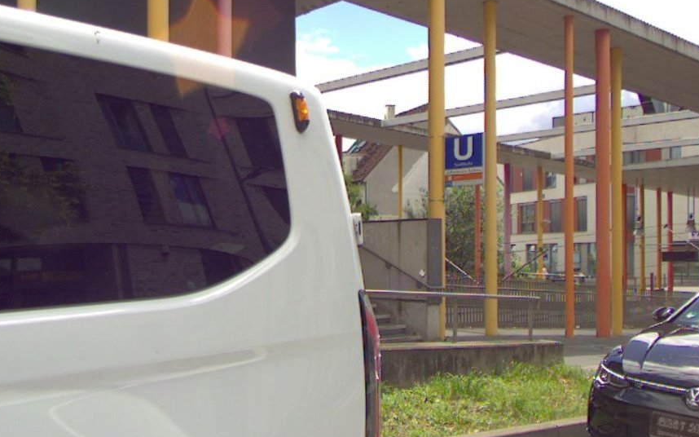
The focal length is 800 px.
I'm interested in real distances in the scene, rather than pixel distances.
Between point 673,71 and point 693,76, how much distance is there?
38.8 inches

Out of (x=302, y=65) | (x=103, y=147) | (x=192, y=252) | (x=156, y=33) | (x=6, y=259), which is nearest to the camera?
(x=6, y=259)

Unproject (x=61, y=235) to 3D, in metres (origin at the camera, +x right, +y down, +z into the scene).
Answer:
(-0.57, 0.03, 1.52)

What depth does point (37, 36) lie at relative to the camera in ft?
4.68

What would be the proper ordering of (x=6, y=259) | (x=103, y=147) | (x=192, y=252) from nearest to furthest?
(x=6, y=259) → (x=103, y=147) → (x=192, y=252)

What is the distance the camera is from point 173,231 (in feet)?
5.63

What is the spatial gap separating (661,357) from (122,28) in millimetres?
4787

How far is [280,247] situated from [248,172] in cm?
22

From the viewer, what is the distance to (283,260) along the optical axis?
1893 millimetres

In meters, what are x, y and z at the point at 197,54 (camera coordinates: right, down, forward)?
(-0.35, -0.36, 1.80)

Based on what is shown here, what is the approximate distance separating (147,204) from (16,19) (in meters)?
0.46

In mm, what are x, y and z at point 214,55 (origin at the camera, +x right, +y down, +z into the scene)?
(-326, -372, 1889)

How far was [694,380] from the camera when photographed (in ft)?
17.9

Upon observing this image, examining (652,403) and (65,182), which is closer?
(65,182)

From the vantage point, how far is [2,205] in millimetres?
1418

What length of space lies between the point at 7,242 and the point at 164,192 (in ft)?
1.51

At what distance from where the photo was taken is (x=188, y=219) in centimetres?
188

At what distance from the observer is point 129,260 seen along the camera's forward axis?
65.3 inches

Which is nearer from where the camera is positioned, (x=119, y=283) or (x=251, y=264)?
(x=119, y=283)

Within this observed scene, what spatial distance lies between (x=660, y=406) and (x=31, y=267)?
491 centimetres

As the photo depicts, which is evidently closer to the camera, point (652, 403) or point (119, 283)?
point (119, 283)

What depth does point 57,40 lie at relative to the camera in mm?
1608

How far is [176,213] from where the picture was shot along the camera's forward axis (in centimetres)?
177
